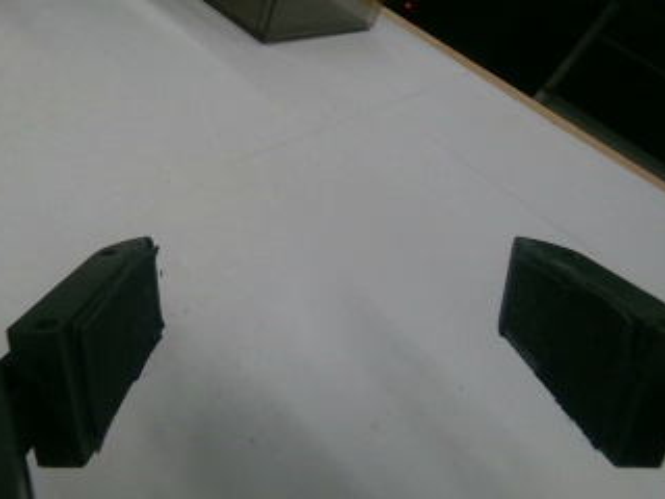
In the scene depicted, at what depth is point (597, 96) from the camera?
4.684ft

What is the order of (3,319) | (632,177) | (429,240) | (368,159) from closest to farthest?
1. (3,319)
2. (429,240)
3. (368,159)
4. (632,177)

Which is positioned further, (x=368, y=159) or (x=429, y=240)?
(x=368, y=159)

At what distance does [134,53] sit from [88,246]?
135mm

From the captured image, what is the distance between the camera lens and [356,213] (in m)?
0.202

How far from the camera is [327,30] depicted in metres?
0.329

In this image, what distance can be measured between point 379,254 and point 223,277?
68 mm

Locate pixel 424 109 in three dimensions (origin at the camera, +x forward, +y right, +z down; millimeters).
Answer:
(306, 61, -93)

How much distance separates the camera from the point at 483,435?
14.8cm

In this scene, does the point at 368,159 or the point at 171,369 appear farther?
the point at 368,159

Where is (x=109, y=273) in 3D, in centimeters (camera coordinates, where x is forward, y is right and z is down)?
(7.5, -3.8, 0.4)

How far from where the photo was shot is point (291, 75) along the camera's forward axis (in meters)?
0.270

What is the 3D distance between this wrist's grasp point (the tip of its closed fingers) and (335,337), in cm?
4.5

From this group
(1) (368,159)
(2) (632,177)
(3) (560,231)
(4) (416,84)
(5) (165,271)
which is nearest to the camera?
(5) (165,271)

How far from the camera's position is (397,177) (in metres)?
0.235

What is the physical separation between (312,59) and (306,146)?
0.105 metres

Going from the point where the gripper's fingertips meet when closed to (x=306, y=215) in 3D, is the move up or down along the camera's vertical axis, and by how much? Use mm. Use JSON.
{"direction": "up", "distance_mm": 21}

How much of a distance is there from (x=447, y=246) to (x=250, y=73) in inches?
5.76

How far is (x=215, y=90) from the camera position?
0.228 meters

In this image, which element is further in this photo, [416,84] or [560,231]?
[416,84]

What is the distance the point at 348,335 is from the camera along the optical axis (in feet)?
0.505

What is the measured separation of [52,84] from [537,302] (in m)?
0.203

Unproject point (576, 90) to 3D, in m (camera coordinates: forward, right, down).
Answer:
(1.448, 0.747, -0.490)

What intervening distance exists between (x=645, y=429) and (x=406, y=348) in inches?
3.58

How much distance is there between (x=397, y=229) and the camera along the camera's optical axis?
0.205 m

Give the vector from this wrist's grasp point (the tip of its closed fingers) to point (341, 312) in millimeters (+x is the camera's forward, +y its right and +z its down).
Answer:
(47, 4, 16)

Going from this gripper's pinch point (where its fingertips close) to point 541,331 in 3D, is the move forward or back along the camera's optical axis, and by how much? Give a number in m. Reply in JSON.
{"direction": "back", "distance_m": 0.024}
